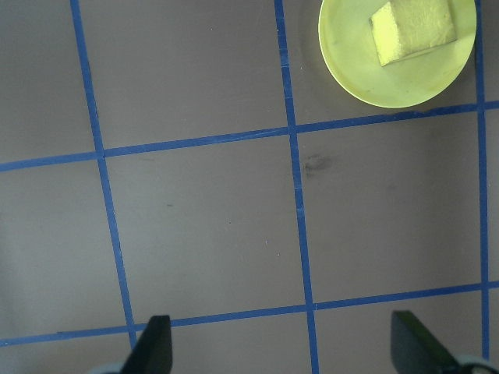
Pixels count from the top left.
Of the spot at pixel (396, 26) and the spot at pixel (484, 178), the spot at pixel (484, 178) is lower.
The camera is 45.4 cm above the work surface.
